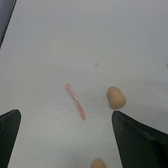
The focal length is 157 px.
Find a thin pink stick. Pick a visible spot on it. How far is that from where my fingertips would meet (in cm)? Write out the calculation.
Where the fingertips would meet: pixel (66, 113), depth ≈ 14.9 cm
Thin pink stick: pixel (75, 101), depth ≈ 39.9 cm
Ahead = object depth − fingertip depth = 39.9 − 14.9 = 25.0 cm
Right of the fingertips ≈ 1.5 cm
Down from the fingertips ≈ -0.3 cm
Straight-line distance = √(ahead² + right² + down²) = √(25.0² + 1.5² + (-0.3)²) = 25.0 cm
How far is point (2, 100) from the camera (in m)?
0.410
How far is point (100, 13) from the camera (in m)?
0.475
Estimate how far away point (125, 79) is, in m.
0.410
